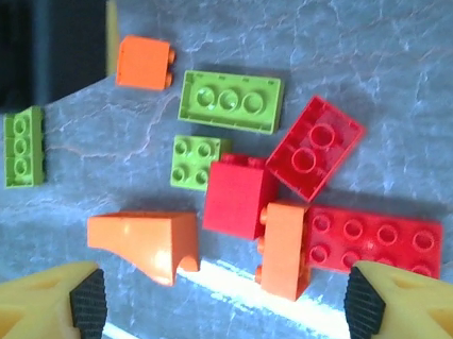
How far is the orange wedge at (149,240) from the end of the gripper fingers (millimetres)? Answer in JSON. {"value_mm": 162}
